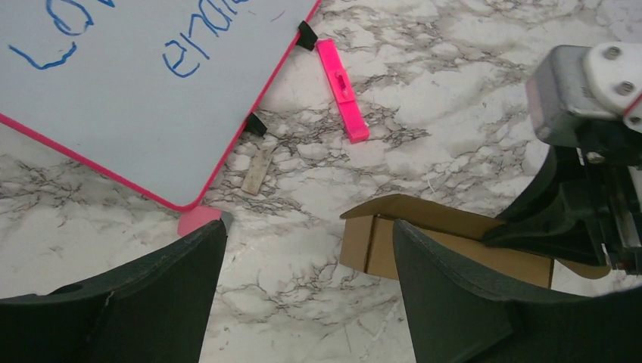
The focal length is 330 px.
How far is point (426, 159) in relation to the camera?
17.40 inches

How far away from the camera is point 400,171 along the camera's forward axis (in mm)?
432

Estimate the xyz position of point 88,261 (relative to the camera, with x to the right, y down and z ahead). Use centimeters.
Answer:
(-25.8, 8.3, 35.5)

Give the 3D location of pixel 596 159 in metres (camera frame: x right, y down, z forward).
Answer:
(0.139, -0.013, 0.166)

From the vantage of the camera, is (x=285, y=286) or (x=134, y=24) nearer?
(x=134, y=24)

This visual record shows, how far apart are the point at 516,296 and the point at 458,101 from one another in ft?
1.512

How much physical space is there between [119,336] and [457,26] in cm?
58.4

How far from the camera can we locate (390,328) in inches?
14.87

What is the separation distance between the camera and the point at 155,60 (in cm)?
30.7

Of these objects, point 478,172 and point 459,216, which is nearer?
point 459,216

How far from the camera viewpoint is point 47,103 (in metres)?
0.252

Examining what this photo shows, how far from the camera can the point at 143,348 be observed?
0.080m

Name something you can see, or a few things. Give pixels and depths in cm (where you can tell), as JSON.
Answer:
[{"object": "small beige strip", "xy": [256, 170], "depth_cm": 39.5}, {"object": "pink disc", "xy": [198, 219]}]

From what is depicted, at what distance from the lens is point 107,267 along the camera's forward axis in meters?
0.356

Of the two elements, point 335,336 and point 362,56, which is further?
point 362,56

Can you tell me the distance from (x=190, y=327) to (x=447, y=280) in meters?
0.083

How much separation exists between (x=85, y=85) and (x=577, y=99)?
333mm

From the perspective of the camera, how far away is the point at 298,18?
0.433 metres
